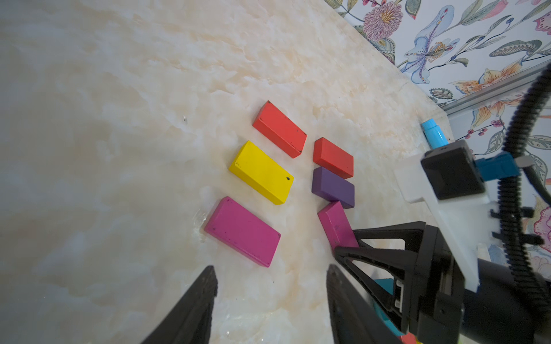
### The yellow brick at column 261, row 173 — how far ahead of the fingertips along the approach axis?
96 mm

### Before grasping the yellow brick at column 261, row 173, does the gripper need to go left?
yes

